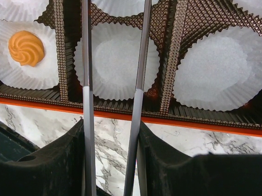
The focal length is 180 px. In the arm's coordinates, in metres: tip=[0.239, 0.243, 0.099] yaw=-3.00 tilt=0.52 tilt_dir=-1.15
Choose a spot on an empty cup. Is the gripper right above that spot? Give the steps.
Empty cup: at (117, 62)
Spot straight below the gripper: (122, 103)
Error right in the image ≈ -0.010 m
Error up in the image ≈ 0.037 m
Image right, in the arm's axes = (cos(yaw), sin(yaw)) = (cos(-3.00), sin(-3.00)) = (-0.990, -0.141)
Image up, in the arm's axes = (-sin(yaw), cos(yaw)) = (0.141, -0.990)
Move = error right × image right + error up × image up = -0.010 × (-0.990, -0.141) + 0.037 × (0.141, -0.990) = (0.015, -0.035) m
New position = tip + move = (0.239, 0.243) + (0.015, -0.035) = (0.254, 0.208) m
Length of the move = √(0.015² + (-0.035)²) = 0.038 m
Lined up (within 0.02 m)? 0.038 ≥ 0.02, so no
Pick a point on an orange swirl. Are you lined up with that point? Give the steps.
Orange swirl: at (26, 48)
Spot straight below the gripper: (122, 103)
Error right in the image ≈ -0.114 m
Error up in the image ≈ 0.054 m
Image right, in the arm's axes = (cos(yaw), sin(yaw)) = (cos(-3.00), sin(-3.00)) = (-0.990, -0.141)
Image up, in the arm's axes = (-sin(yaw), cos(yaw)) = (0.141, -0.990)
Move = error right × image right + error up × image up = -0.114 × (-0.990, -0.141) + 0.054 × (0.141, -0.990) = (0.120, -0.037) m
New position = tip + move = (0.239, 0.243) + (0.120, -0.037) = (0.359, 0.206) m
Length of the move = √(0.120² + (-0.037)²) = 0.126 m
Lined up (within 0.02 m)? 0.126 ≥ 0.02, so no
